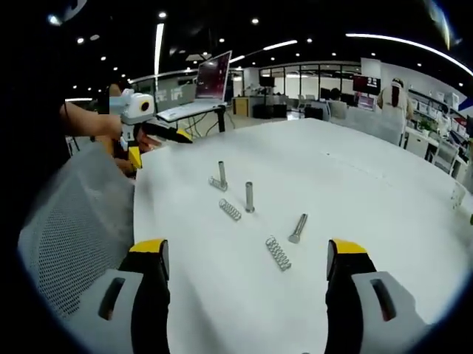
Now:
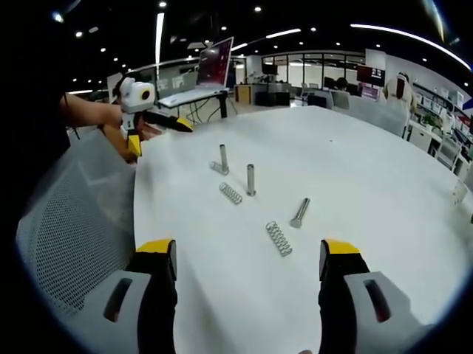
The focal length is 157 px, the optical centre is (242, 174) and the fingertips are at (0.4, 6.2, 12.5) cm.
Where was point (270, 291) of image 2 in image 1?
[269, 305]
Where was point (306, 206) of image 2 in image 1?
[304, 221]
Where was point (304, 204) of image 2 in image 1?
[302, 219]
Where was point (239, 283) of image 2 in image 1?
[239, 297]
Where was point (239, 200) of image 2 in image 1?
[238, 216]
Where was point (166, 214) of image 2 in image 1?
[166, 229]
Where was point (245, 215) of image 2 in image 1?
[244, 232]
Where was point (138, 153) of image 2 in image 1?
[138, 165]
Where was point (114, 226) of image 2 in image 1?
[115, 240]
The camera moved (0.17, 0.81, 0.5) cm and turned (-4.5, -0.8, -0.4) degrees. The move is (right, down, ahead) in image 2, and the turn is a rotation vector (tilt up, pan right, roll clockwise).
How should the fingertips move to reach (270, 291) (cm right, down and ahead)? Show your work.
In image 1: (269, 305)
Lens distortion: too large to triangulate
Estimated depth: about 13.9 cm
Right of the camera: about 3.1 cm
Down from the camera: about 13.3 cm
Offset = (right, down, depth) - fingertips = (3.1, 13.3, 13.9) - (0.4, 6.2, 12.5) = (2.7, 7.1, 1.4) cm
Would the fingertips close on that exact spot? no
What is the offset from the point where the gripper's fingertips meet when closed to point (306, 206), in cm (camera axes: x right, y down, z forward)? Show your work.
In image 1: (304, 221)
Lens distortion: small
Corrected for the turn = (304, 221) rotated by (4.5, 0.8, 0.4) degrees = (305, 208)
Shift in y = 208 - 206 = 2 px, too small to triangulate
Estimated depth: about 23.6 cm
Right of the camera: about 10.3 cm
Down from the camera: about 5.1 cm
Offset = (right, down, depth) - fingertips = (10.3, 5.1, 23.6) - (0.4, 6.2, 12.5) = (9.9, -1.1, 11.1) cm
Would the fingertips close on that exact spot? no
